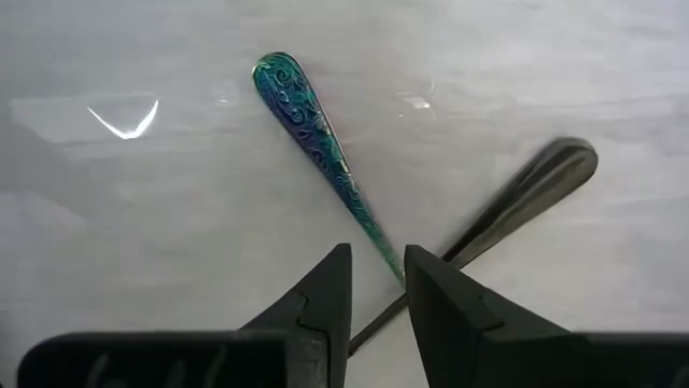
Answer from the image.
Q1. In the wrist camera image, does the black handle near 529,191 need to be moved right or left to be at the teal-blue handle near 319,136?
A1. left

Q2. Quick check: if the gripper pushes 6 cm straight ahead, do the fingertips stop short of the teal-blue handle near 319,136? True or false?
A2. false

